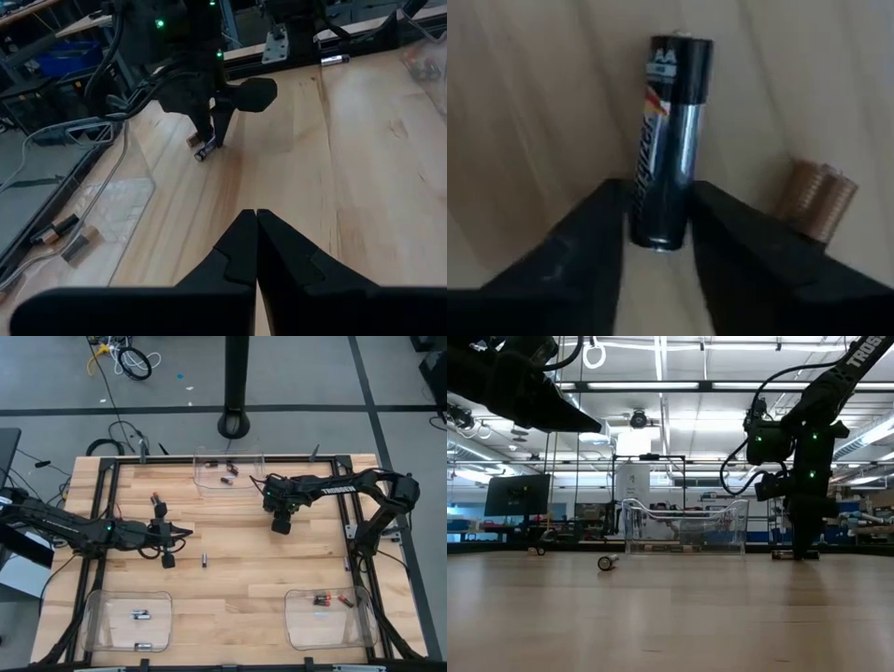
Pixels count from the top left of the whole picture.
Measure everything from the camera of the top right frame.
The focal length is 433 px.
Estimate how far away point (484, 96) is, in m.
0.098
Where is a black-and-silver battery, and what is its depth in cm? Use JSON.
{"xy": [667, 142], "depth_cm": 9.1}
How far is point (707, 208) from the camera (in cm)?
9.1
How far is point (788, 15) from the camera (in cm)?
10.1
